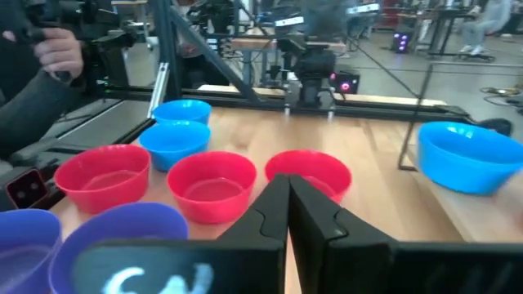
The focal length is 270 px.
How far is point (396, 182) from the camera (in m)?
0.376
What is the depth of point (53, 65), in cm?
46.1
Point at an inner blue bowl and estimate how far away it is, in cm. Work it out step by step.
Pixel: (185, 109)
Opposite edges: (153, 111), (210, 111)
Apparent size = 210 - 153 = 57 px
Real size ≈ 10.3 cm
Depth = focal length * real size / apparent size = 270 * 10.3 / 57 = 48.8 cm
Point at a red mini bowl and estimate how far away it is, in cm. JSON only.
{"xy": [211, 178], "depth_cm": 37.6}
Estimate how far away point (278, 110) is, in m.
0.589
